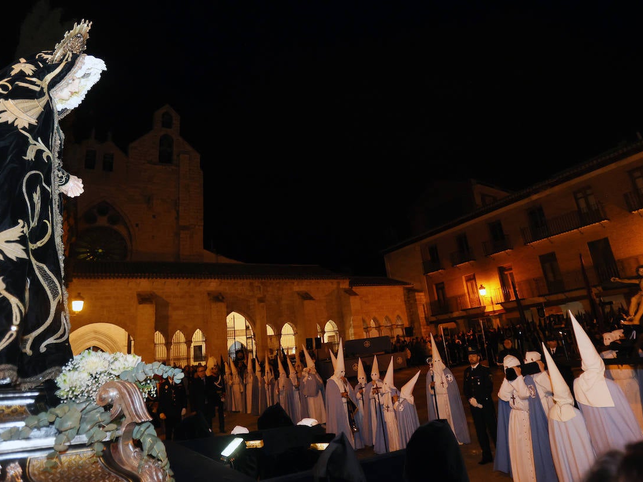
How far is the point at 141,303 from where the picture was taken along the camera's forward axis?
20010 mm

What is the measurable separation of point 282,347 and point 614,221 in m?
20.9

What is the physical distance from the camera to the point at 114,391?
1.68 m

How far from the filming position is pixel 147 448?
1538 millimetres

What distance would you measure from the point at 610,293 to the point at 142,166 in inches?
1226

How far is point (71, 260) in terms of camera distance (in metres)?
21.3

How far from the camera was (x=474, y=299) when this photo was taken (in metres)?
26.1

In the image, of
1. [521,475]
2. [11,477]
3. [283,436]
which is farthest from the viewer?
[521,475]

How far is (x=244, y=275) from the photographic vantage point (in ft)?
78.0

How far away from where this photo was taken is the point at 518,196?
23.0 m

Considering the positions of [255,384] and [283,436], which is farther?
[255,384]

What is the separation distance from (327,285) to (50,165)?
24443 millimetres

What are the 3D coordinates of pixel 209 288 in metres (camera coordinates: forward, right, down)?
(22.86, -6.74, 2.92)

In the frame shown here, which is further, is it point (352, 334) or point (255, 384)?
point (352, 334)

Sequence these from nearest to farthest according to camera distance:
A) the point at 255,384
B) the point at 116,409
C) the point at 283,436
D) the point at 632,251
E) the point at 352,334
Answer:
1. the point at 116,409
2. the point at 283,436
3. the point at 255,384
4. the point at 632,251
5. the point at 352,334

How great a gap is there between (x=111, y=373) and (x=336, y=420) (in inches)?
300

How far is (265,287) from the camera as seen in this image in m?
24.4

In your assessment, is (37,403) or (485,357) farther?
(485,357)

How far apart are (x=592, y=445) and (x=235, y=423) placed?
37.3ft

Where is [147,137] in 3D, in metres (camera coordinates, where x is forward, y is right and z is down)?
(28.42, -13.01, -7.76)

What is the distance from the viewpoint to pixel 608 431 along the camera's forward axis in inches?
158

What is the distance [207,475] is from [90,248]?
88.1 feet

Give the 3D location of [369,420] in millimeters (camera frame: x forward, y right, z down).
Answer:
(8412, 1124, 4164)
